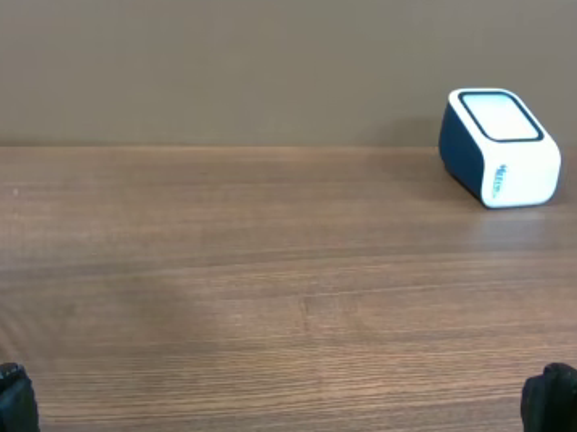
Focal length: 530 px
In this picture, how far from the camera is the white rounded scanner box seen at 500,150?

The camera is 19.9 in from the white rounded scanner box seen at 500,150.

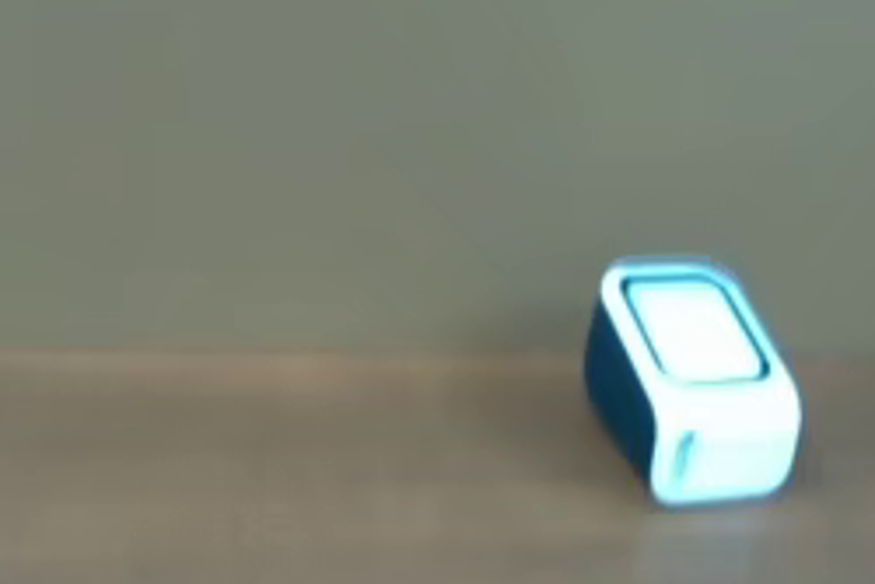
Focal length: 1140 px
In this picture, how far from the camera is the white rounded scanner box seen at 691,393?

The camera is 23.7 in from the white rounded scanner box seen at 691,393.

